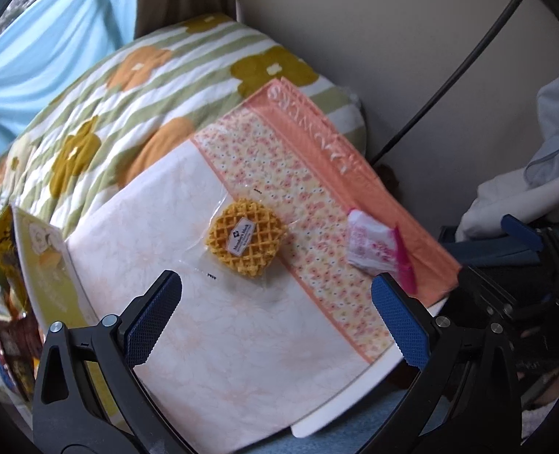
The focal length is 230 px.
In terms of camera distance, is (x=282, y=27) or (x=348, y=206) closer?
(x=348, y=206)

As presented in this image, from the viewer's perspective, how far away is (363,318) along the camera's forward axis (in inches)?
8.99

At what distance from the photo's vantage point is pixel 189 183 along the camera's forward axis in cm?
27.9

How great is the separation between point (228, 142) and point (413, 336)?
311mm

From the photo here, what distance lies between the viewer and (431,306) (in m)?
0.23

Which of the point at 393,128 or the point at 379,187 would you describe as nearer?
the point at 379,187

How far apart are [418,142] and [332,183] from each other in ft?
1.68

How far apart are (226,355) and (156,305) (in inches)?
6.58

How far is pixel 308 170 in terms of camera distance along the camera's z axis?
288 mm

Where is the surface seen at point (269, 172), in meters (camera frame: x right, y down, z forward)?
(-0.013, -0.071, 0.285)

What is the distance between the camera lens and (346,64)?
58.9cm

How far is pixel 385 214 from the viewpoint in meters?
0.23

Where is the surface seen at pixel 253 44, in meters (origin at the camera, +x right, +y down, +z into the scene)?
(-0.096, -0.668, 0.618)

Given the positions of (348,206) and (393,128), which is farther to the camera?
(393,128)

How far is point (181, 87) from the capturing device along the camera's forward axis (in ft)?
1.83

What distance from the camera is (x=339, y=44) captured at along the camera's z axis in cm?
54.4

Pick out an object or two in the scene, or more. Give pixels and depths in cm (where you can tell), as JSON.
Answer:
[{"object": "pink-and-white snack packet", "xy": [378, 250], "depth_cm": 22.4}, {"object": "clear wrapper", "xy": [245, 239]}, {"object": "flowered quilt", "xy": [131, 106], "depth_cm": 52.6}, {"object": "yellow-green box", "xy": [47, 263]}, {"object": "cloth-covered table", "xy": [241, 344], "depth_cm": 21.4}]

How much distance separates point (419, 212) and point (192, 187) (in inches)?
31.25
